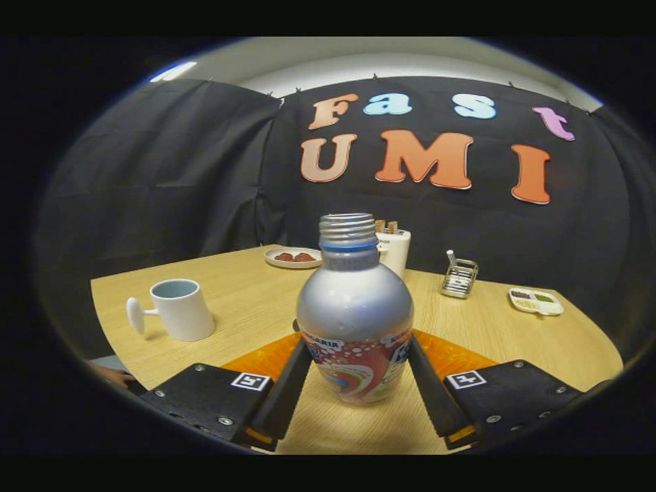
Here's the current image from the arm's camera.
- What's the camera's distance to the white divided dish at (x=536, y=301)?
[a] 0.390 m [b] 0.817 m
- [a] 0.390 m
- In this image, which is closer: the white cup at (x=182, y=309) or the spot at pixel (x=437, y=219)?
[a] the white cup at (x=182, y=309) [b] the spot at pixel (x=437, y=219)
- [a] the white cup at (x=182, y=309)
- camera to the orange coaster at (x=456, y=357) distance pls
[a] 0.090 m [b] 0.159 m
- [a] 0.090 m
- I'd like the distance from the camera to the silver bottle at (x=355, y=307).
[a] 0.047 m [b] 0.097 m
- [b] 0.097 m
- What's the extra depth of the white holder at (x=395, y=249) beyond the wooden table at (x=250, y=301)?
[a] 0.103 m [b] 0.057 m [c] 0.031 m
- [a] 0.103 m
